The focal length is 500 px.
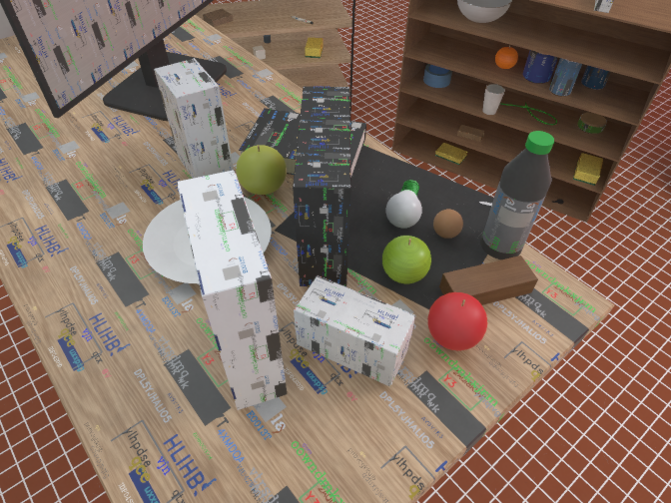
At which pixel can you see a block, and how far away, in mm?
(491, 280), 658 mm

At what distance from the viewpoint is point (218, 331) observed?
45.0cm

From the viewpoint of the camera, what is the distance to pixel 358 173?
0.849 m

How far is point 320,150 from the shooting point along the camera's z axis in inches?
23.54

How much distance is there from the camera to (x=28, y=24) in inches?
27.39

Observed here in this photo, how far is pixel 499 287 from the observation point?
25.60 inches

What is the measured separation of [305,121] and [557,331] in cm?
41.9

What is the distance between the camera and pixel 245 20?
186.7 centimetres

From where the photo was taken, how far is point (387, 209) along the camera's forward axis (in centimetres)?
74.1

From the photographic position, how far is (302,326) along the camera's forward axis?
0.589 metres

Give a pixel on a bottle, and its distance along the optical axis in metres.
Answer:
(518, 199), 0.638 metres

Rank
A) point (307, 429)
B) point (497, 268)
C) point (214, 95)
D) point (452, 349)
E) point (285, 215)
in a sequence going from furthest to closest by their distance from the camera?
point (285, 215)
point (214, 95)
point (497, 268)
point (452, 349)
point (307, 429)

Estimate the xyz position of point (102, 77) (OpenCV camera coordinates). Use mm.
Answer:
(-391, -292, 848)

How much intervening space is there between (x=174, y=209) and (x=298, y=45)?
1.490 metres

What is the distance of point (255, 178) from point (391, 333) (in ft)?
1.125

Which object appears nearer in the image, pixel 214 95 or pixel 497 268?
pixel 497 268

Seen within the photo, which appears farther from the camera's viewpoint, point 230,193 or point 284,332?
point 284,332

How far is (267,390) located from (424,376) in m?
0.187

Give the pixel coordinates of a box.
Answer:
[353, 329]

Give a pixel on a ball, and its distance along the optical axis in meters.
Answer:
[447,224], 0.719 meters

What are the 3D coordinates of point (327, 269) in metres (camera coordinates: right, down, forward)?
(-0.011, 0.024, 0.659)
